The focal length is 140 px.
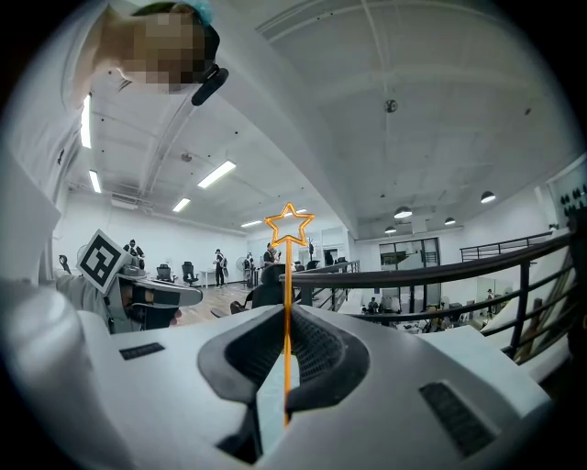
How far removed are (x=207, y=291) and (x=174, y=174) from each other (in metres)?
4.19

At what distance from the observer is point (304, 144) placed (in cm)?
125.6

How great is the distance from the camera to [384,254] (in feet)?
20.22

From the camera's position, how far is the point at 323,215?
18.808 ft

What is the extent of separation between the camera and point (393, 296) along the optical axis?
6089 mm

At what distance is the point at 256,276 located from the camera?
231.68 inches

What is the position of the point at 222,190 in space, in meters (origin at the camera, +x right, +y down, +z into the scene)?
(-2.419, -1.632, 4.484)

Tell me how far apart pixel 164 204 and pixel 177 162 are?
236.9cm

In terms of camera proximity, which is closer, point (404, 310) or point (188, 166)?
point (188, 166)

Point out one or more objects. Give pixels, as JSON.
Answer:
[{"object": "thin orange star stick", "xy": [287, 304]}]

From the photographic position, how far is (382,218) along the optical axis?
5668mm

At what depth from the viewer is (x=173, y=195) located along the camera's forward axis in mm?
4157

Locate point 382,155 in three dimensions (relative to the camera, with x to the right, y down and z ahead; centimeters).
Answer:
(230.9, -205.4, 284.9)

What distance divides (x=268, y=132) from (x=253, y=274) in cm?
564.9

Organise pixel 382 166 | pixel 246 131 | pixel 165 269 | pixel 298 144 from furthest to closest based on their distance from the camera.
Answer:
pixel 165 269 > pixel 382 166 > pixel 246 131 > pixel 298 144

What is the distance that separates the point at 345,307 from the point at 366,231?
15.844 ft

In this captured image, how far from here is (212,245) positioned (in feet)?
18.85

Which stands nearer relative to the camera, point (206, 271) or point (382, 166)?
point (382, 166)
